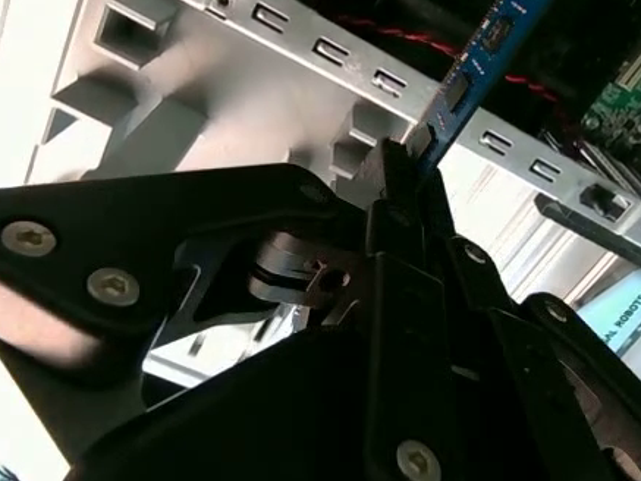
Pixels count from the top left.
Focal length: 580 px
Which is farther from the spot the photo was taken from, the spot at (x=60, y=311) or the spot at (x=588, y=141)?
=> spot at (x=588, y=141)
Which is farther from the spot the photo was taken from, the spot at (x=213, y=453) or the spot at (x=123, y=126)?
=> spot at (x=123, y=126)
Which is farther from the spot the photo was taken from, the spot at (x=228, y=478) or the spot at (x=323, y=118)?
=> spot at (x=323, y=118)
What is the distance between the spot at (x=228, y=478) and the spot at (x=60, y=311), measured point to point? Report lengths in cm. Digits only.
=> 2.9
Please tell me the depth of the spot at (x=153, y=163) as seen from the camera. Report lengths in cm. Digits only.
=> 30.7
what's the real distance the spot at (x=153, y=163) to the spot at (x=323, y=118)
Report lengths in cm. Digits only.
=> 11.8
